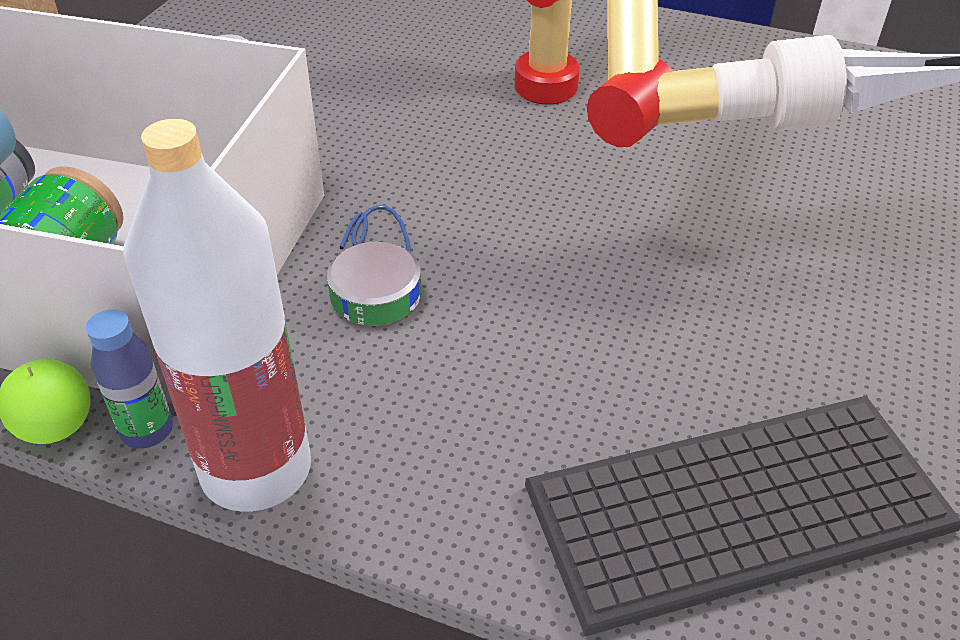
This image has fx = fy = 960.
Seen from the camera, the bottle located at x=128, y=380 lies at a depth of 71.4 cm.
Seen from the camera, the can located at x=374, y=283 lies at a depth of 85.8 cm.
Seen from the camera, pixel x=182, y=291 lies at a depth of 56.5 cm.
